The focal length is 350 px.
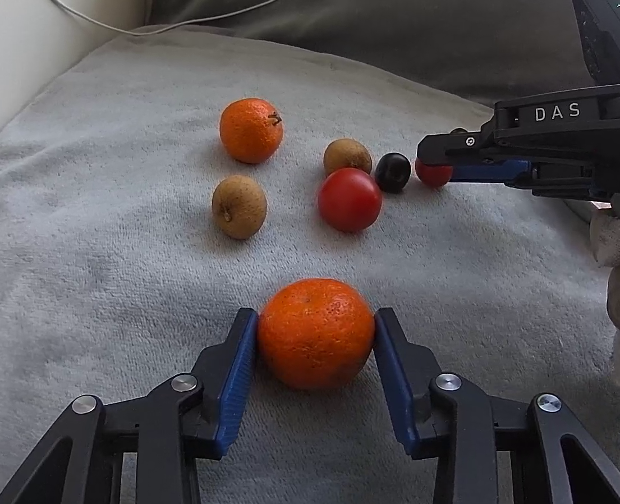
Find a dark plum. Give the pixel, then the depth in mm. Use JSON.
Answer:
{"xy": [391, 172], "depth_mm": 193}

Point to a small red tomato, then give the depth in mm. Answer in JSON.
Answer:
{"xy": [434, 174], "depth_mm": 198}

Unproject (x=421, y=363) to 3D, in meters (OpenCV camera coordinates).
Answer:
(0.030, 0.030, 0.086)

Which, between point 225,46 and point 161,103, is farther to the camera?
point 225,46

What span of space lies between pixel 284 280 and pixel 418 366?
7.3 centimetres

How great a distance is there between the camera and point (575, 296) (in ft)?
0.58

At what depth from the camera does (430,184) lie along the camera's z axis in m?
0.21

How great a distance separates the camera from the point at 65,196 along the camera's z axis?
14.2 centimetres

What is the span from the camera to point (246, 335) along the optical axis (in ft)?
0.34

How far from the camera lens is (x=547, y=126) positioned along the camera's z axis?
104 mm

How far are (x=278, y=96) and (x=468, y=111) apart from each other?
20.2 centimetres

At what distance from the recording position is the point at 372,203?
16.3 cm

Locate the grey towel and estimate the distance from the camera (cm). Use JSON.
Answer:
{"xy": [100, 275], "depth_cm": 12.4}

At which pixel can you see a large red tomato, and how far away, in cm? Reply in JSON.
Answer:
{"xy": [348, 198], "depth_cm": 16.1}

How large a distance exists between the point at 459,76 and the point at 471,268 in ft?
0.95

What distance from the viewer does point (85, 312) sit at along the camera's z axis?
0.369ft

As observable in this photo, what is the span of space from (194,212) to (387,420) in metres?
0.12

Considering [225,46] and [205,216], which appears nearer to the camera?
[205,216]

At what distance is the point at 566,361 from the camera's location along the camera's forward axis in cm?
14.3

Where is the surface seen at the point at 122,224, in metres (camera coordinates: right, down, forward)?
(-0.086, -0.011, 0.141)

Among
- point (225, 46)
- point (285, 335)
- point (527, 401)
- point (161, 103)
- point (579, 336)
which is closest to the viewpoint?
point (285, 335)
